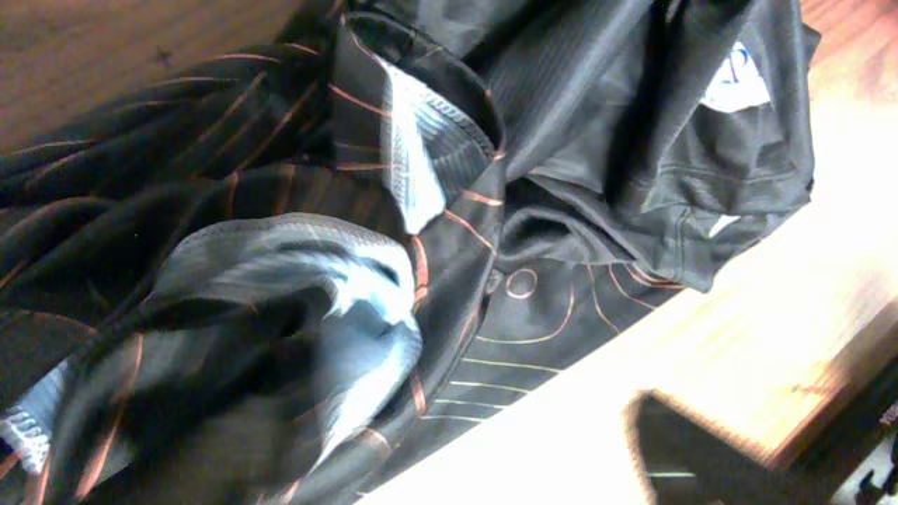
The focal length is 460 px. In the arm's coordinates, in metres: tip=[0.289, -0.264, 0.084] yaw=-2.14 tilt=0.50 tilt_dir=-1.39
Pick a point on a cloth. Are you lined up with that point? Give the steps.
Cloth: pixel (528, 133)
Where the gripper would land: (362, 310)
Offset right in the image ≈ 0.070 m
Offset up in the image ≈ 0.073 m
Image right, in the arm's axes = (cos(yaw), sin(yaw)) = (cos(-2.14), sin(-2.14)) = (-0.539, -0.842)
Image up, in the arm's axes = (-sin(yaw), cos(yaw)) = (0.842, -0.539)
Move = offset right * image right + offset up * image up = 0.070 * (-0.539, -0.842) + 0.073 * (0.842, -0.539) = (0.024, -0.098) m
Goal = tip + move = (0.289, -0.264) + (0.024, -0.098) = (0.313, -0.362) m
Distance to move = sqrt(0.024^2 + (-0.098)^2) = 0.101 m
Lined up (within 0.02 m)? 0.101 >= 0.02, so no
